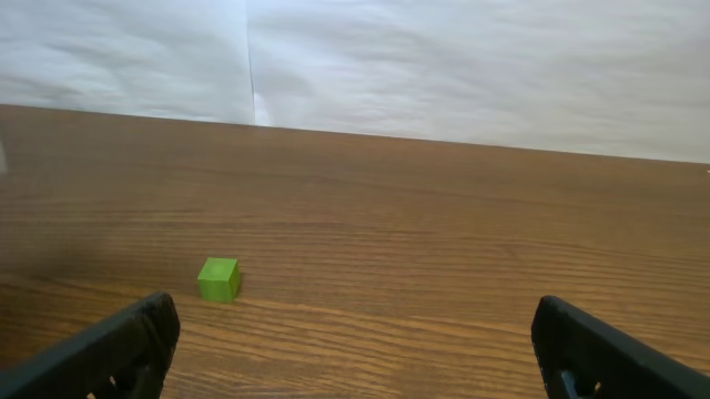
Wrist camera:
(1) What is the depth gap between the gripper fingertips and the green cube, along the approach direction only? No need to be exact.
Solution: 163 mm
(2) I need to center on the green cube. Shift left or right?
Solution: left
